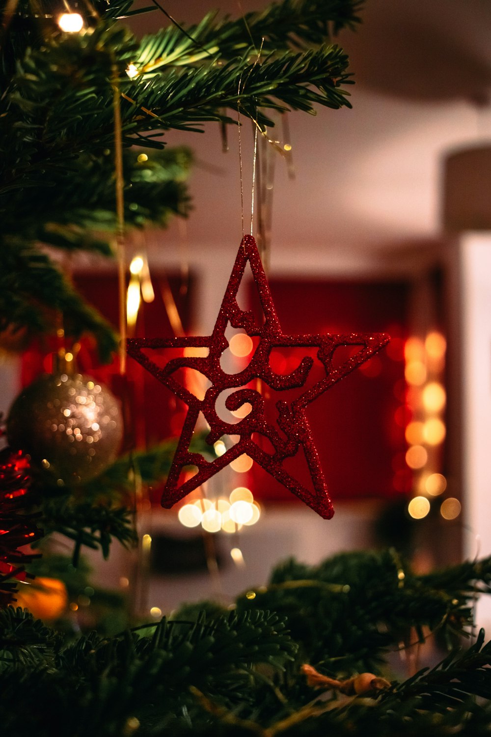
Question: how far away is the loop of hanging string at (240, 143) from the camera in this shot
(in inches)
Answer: Estimated at 15.4 in.

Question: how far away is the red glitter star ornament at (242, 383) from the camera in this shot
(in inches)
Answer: Estimated at 15.0 in.

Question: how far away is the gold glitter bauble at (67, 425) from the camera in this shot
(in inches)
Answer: Estimated at 15.5 in.

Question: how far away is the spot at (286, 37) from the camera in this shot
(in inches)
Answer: Estimated at 15.9 in.

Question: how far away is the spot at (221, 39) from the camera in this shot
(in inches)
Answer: Estimated at 15.5 in.

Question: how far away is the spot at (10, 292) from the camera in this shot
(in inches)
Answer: Estimated at 16.3 in.

